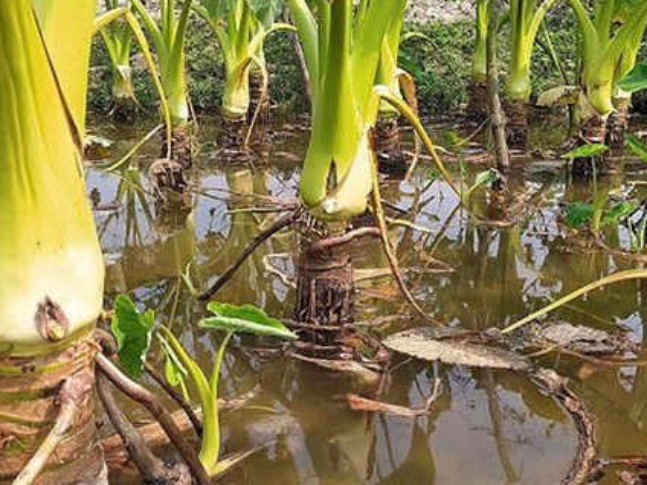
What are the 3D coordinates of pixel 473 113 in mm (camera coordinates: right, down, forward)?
(964, -826, 4611)

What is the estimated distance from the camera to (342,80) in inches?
53.6

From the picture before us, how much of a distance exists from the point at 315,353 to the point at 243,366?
144 mm

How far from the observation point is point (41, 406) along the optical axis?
0.72 metres

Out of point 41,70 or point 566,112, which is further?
point 566,112

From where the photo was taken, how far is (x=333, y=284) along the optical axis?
4.86ft

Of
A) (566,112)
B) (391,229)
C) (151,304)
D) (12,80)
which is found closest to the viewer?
(12,80)

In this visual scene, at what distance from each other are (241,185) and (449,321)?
159 centimetres

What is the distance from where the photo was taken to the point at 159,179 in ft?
8.66

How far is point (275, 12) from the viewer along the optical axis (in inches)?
108

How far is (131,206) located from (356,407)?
5.38 feet

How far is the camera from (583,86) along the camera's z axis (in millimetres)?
2758

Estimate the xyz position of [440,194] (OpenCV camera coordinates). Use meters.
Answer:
(0.46, -0.19, 2.87)

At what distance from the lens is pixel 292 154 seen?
371cm

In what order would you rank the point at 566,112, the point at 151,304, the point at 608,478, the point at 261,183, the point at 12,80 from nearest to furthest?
the point at 12,80 → the point at 608,478 → the point at 151,304 → the point at 261,183 → the point at 566,112

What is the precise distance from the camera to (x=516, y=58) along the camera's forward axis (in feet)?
12.2

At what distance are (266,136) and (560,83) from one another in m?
2.54

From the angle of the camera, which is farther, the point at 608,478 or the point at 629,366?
the point at 629,366

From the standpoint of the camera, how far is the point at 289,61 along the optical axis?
5651 millimetres

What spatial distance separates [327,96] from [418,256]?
0.80 m

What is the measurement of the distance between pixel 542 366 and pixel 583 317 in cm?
31

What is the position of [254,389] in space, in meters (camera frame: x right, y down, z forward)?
(-0.13, 0.27, 1.36)

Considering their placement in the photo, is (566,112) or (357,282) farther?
(566,112)
